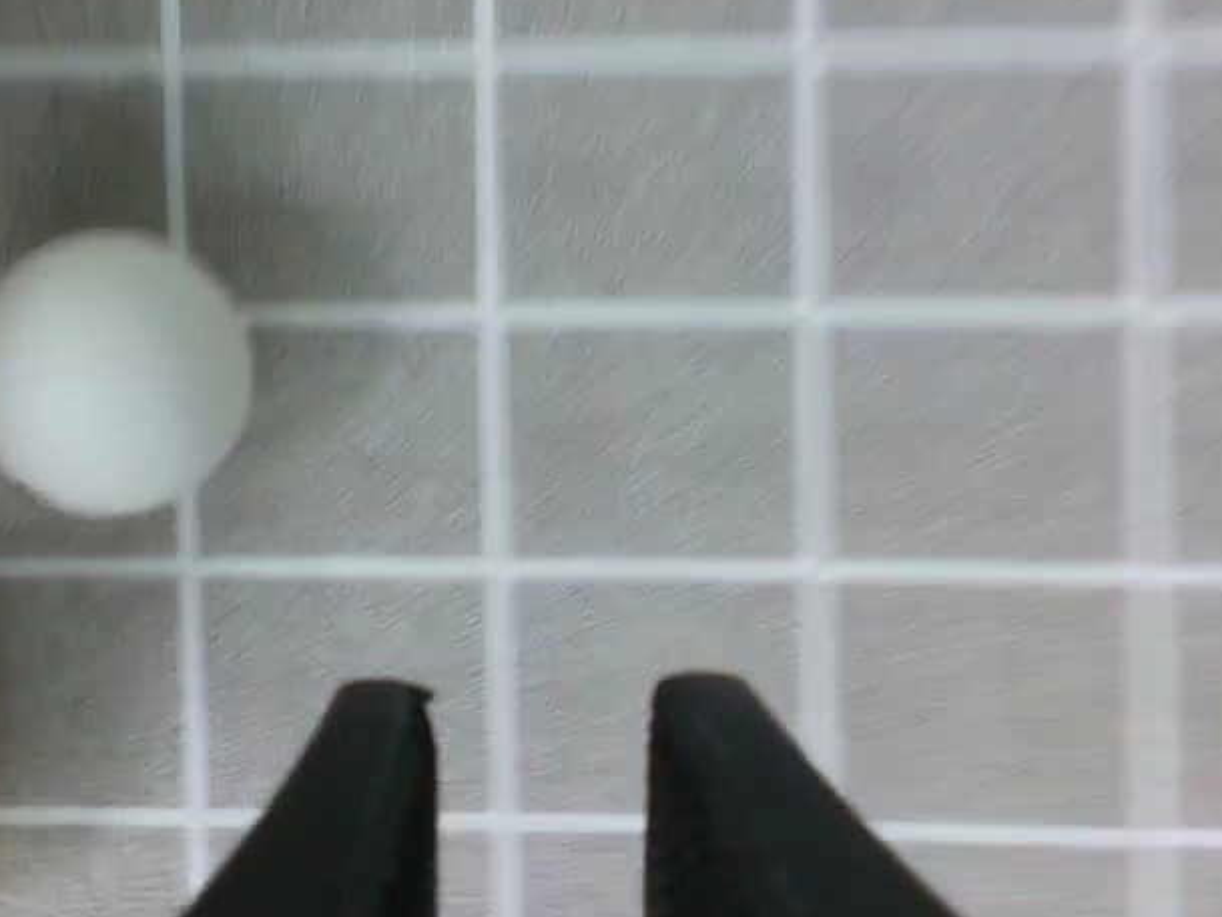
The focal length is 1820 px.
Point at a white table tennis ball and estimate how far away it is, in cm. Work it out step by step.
Location: (107, 368)
Edges: (25, 486), (191, 260)
Span in the image = √((191 - 25)² + (486 - 260)²) = 280 px
Physical span ≈ 3.9 cm
Distance from the camera = focal length · physical span / span in the image = 1820 · 3.9 / 280 = 25.4 cm
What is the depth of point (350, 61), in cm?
27.7
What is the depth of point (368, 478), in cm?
28.1
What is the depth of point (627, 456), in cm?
27.7
